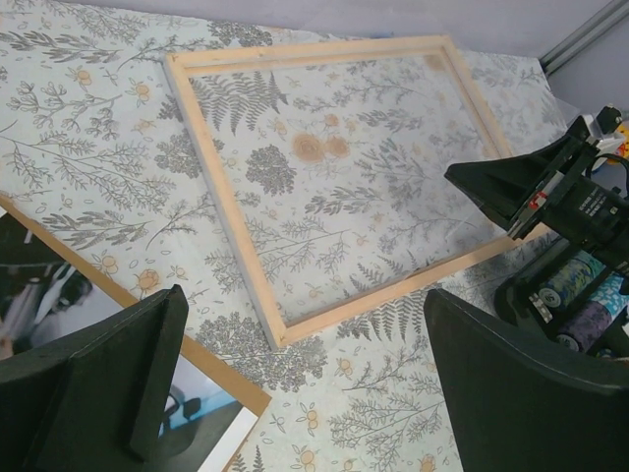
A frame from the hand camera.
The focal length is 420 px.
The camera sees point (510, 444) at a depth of 8.7 cm.
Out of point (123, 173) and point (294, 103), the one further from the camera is point (294, 103).
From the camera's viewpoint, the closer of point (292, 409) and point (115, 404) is point (115, 404).
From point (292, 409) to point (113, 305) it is 18.9 cm.
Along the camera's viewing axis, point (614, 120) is 41.3 cm out.
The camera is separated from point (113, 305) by 36.5 cm.
